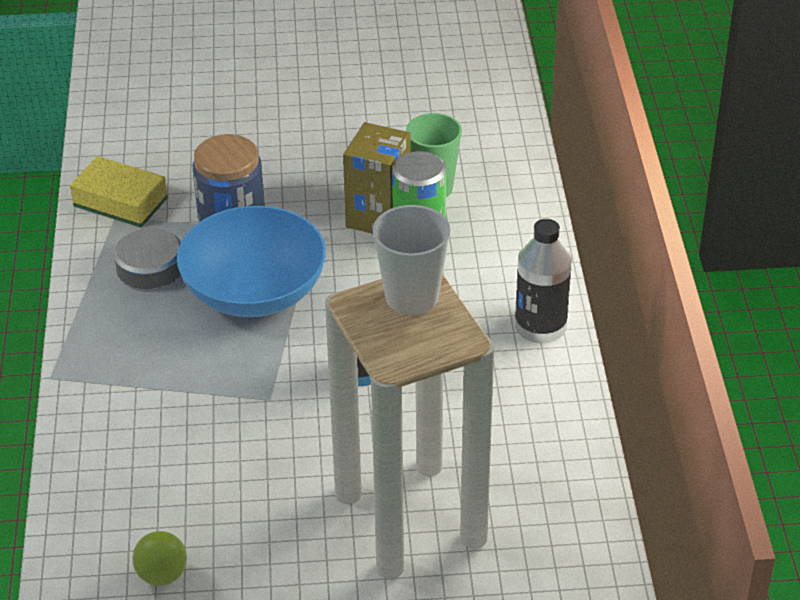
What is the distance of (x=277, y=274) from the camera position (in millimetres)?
2238

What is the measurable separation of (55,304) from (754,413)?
132.3 centimetres

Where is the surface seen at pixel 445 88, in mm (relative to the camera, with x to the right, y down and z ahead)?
(64, -297, 2530)

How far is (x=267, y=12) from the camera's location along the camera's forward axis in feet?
8.774

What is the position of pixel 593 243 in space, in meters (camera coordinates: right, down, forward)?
(0.281, -0.082, 2.616)

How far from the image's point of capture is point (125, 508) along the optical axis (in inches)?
77.39

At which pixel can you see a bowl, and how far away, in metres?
[251,260], 2.254 metres

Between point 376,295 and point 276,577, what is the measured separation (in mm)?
332

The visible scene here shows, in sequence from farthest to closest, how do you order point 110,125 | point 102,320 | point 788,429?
point 788,429 > point 110,125 > point 102,320

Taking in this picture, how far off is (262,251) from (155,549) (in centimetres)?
52.1

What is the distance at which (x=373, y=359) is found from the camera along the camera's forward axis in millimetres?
1722

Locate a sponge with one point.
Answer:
[119, 191]

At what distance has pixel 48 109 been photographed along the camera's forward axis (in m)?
3.426

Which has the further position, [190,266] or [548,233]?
[190,266]

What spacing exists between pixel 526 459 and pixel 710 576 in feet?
0.780

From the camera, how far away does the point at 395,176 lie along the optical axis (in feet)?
7.210

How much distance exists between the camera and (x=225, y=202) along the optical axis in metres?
2.255

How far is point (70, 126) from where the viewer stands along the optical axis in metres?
2.473

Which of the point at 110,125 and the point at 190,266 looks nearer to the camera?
the point at 190,266
